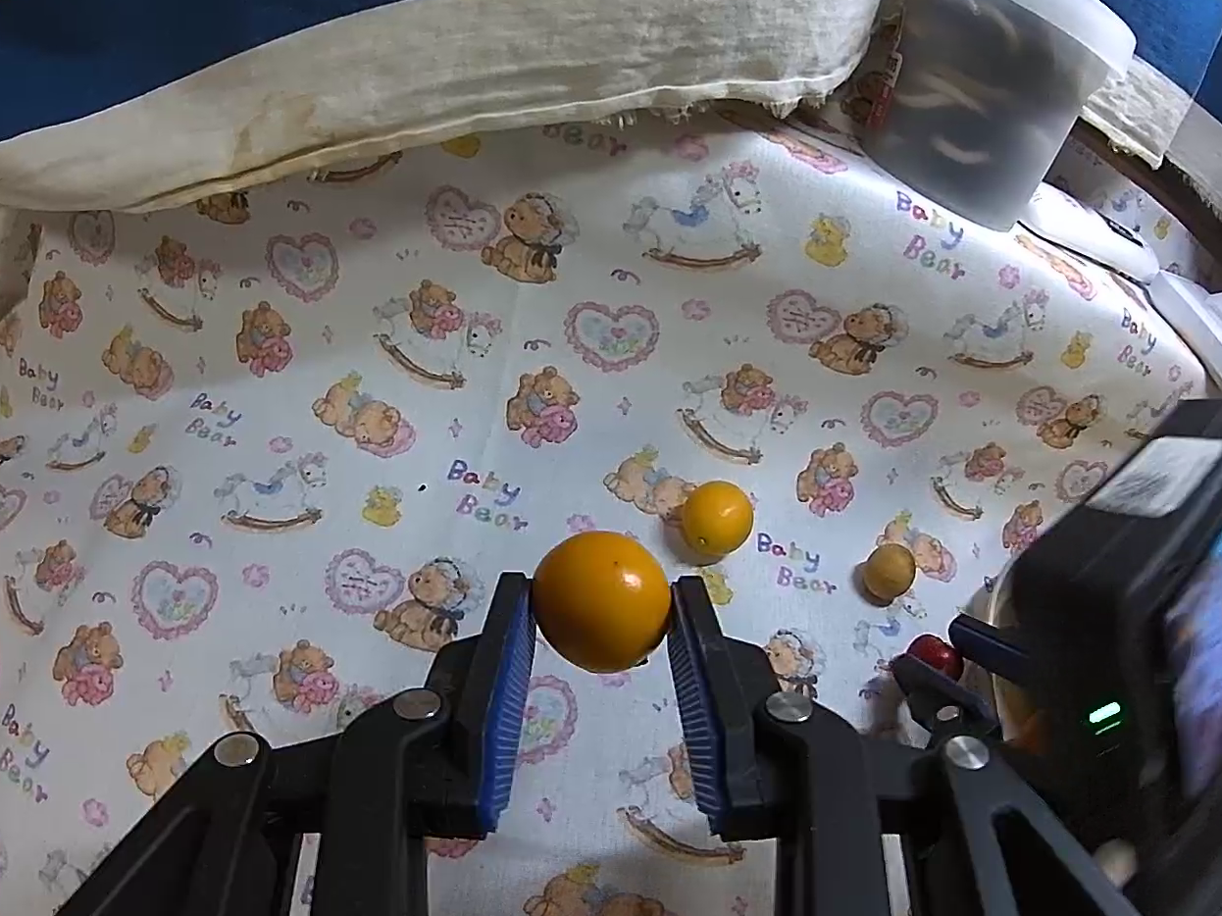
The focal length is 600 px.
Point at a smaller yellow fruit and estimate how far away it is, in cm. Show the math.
Pixel: (716, 518)
Opposite edges: (682, 536), (751, 502)
Apparent size = sqrt((751 - 682)^2 + (536 - 502)^2) = 77 px
True size ≈ 3.1 cm
Depth = focal length * true size / apparent size = 600 * 3.1 / 77 = 24.2 cm
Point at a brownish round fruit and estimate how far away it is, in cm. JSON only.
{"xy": [889, 571], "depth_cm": 22.8}
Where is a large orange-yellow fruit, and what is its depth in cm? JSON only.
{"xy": [602, 600], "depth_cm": 10.8}
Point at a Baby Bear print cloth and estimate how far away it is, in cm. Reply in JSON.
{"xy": [302, 369], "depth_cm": 24.7}
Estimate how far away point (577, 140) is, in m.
0.181
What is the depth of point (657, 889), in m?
0.143
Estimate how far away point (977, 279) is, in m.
0.190
